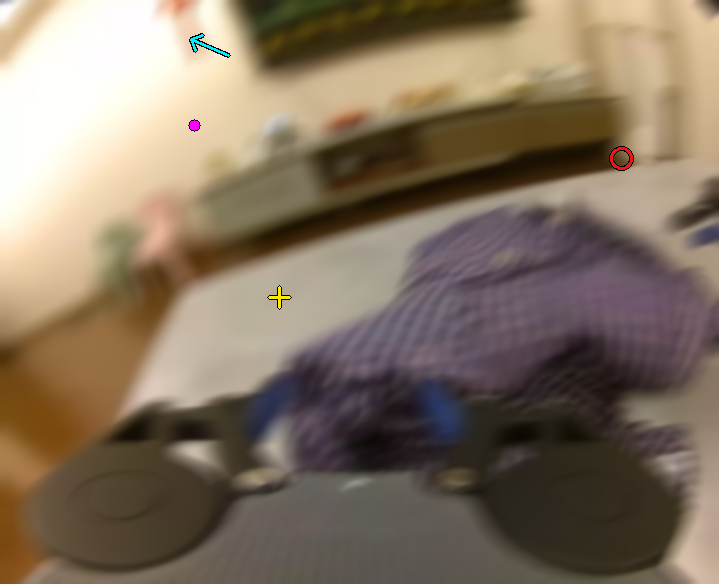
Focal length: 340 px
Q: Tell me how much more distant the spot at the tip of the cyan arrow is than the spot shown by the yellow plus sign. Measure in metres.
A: 0.82
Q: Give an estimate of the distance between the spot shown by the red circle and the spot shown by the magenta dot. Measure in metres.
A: 2.61
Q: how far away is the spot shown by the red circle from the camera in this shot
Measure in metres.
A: 1.47
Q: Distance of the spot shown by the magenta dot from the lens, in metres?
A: 1.63
